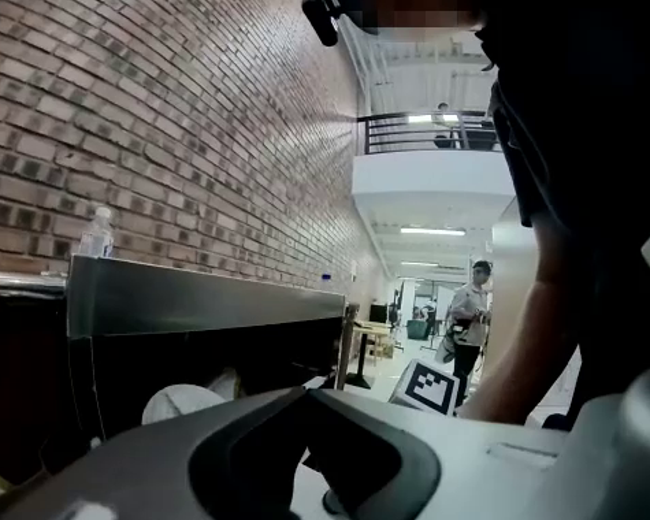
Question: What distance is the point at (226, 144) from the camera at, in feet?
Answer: 2.7

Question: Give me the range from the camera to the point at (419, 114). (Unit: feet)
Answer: 9.4

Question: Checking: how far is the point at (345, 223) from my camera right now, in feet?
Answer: 8.3

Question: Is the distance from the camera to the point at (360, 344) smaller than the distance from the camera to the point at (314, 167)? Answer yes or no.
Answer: no

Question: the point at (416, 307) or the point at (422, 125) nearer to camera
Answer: point at (422, 125)

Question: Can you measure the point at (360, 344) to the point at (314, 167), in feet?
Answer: 9.0

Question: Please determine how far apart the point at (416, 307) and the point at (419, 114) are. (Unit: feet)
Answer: 13.2

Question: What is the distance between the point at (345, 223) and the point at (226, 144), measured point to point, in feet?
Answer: 6.1

